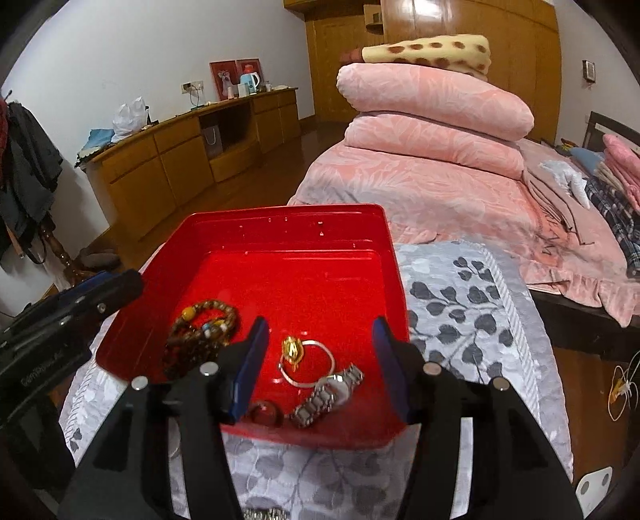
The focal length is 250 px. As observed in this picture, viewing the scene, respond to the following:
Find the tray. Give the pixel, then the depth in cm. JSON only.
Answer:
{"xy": [280, 228], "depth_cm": 29.0}

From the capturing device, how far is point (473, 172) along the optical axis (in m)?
0.611

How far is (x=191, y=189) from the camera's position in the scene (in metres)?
1.475

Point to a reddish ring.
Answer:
(265, 414)

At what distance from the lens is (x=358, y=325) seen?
22.7 centimetres

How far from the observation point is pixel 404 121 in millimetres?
631

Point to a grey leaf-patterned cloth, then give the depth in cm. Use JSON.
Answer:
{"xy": [460, 304], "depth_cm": 22.7}

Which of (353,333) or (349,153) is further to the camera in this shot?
(349,153)

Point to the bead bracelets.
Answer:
(203, 327)

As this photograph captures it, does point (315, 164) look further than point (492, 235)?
Yes

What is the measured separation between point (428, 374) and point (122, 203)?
1.557m

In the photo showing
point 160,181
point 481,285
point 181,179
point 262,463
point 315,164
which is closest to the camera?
point 262,463

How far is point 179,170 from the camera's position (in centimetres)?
133.3

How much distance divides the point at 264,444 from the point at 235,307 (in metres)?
0.151

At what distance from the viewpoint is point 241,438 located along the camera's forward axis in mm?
150

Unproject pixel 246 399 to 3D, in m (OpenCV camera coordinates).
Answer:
(-0.027, 0.049, 0.075)

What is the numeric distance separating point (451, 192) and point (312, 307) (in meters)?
0.503

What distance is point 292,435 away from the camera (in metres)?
0.112

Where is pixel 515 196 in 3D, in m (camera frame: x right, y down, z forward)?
(0.552, -0.188, 0.519)

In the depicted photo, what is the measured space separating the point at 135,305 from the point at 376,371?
23.6 cm

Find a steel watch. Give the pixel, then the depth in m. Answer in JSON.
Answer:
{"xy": [327, 393], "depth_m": 0.165}

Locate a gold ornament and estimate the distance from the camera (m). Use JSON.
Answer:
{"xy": [291, 347], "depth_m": 0.205}

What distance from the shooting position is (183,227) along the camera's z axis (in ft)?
0.889
